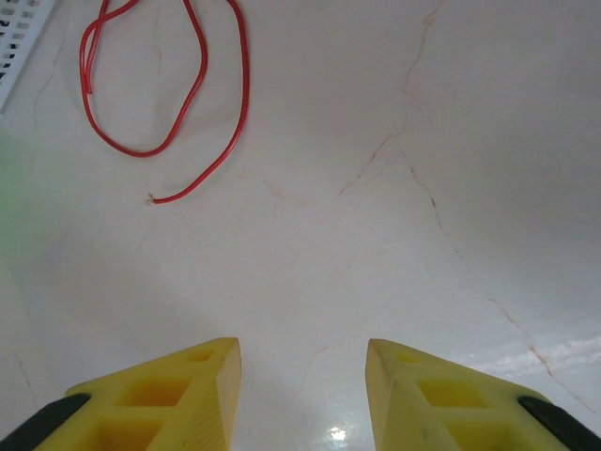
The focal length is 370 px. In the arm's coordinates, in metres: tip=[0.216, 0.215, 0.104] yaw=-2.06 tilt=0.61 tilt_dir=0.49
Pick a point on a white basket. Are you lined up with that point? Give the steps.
White basket: at (23, 18)
Going straight down, the gripper lands at: (401, 273)
Error right in the image ≈ -0.259 m
Error up in the image ≈ 0.152 m
Image right, in the arm's axes = (cos(yaw), sin(yaw)) = (cos(-2.06), sin(-2.06)) = (-0.470, -0.883)
Image up, in the arm's axes = (-sin(yaw), cos(yaw)) = (0.883, -0.470)
Move = error right * image right + error up * image up = -0.259 * (-0.470, -0.883) + 0.152 * (0.883, -0.470) = (0.256, 0.157) m
Target = tip + move = (0.216, 0.215) + (0.256, 0.157) = (0.472, 0.372) m
Distance to move = sqrt(0.256^2 + 0.157^2) = 0.300 m
Lined up (within 0.02 m)? 0.300 >= 0.02, so no
